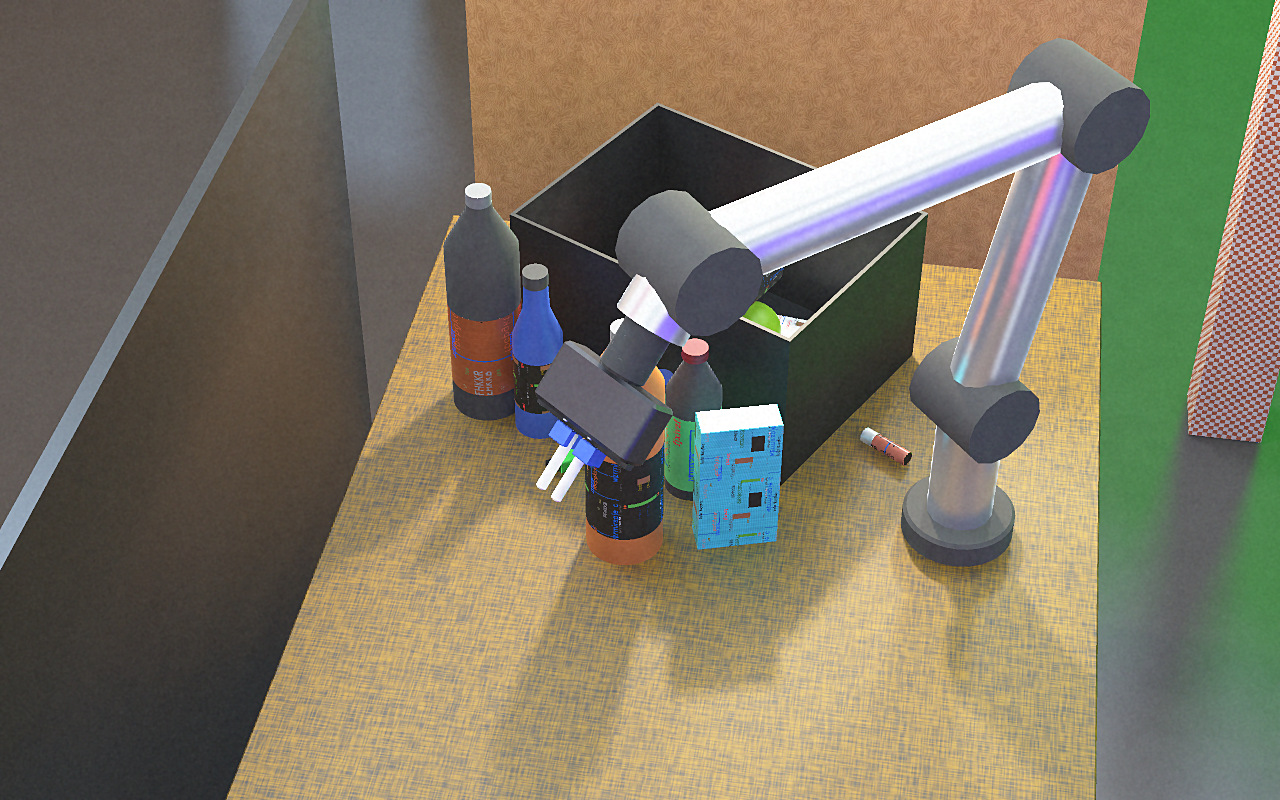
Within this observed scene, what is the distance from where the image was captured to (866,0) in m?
2.845

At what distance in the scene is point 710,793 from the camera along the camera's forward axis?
87.60 inches

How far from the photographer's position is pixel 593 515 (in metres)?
2.442

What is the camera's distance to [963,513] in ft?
8.029

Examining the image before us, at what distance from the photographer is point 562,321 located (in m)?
2.653

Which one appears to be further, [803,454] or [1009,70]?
[1009,70]

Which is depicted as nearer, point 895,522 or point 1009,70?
point 895,522

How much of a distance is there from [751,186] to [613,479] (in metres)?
0.543

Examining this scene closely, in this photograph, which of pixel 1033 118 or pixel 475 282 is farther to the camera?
pixel 475 282

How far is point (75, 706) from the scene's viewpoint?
7.178 ft

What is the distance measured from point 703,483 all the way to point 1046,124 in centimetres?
56.5

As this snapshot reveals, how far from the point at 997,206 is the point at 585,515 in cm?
84.4

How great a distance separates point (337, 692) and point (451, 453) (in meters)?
0.390

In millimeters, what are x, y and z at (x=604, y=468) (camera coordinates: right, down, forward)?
(-39, 75, 2380)

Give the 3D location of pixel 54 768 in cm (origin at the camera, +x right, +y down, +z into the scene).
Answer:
(-57.7, 36.3, 215.0)

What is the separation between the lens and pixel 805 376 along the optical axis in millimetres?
2500

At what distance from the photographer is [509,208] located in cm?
316.3
